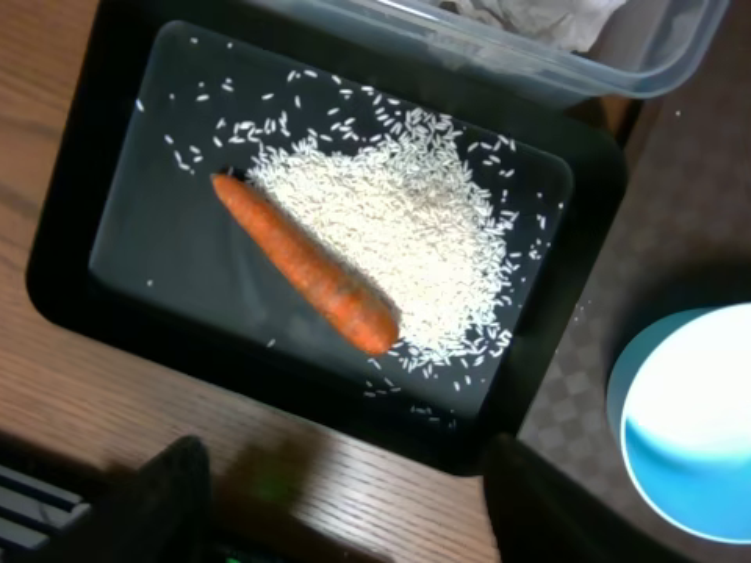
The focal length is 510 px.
**Horizontal alignment with the black tray near x=113, y=299 requires moving which way, left or right?**
Left.

**How far forward is the carrot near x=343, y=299, measured from the fingertips along where the gripper points?**
16.5 centimetres.

**What distance along the pointing axis separates the jaws from the black tray near x=113, y=299?**
19.7 centimetres.

